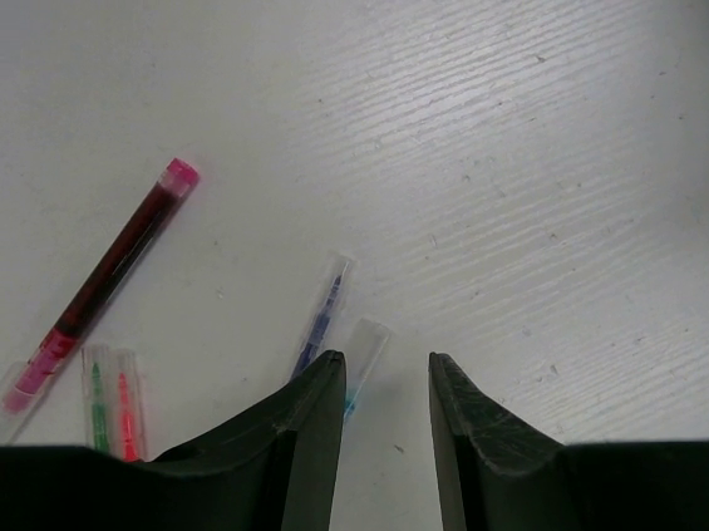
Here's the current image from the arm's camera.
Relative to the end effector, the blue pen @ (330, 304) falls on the left.
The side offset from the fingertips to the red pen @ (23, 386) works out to 5.3 inches to the left.
